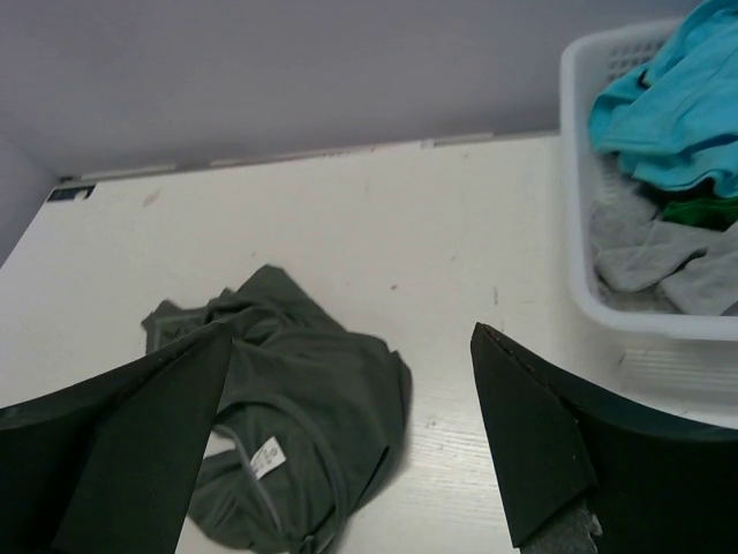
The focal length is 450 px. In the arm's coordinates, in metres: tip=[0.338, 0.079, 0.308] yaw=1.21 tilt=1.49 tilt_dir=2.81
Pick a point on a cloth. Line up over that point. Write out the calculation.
Cloth: pixel (314, 386)
Where the gripper would land: (466, 490)
Offset right in the picture ≈ -0.127 m
Offset up in the picture ≈ 0.089 m
Picture right, in the arm's axes = (cos(yaw), sin(yaw)) = (cos(1.21), sin(1.21)) = (0.353, 0.936)
Picture up, in the arm's axes = (-sin(yaw), cos(yaw)) = (-0.936, 0.353)
Move = offset right × picture right + offset up × picture up = -0.127 × (0.353, 0.936) + 0.089 × (-0.936, 0.353) = (-0.128, -0.087) m
New position = tip + move = (0.338, 0.079) + (-0.128, -0.087) = (0.210, -0.008) m
Distance to move = √((-0.128)² + (-0.087)²) = 0.155 m
Lined up already (within 0.02 m)? 0.155 ≥ 0.02, so no
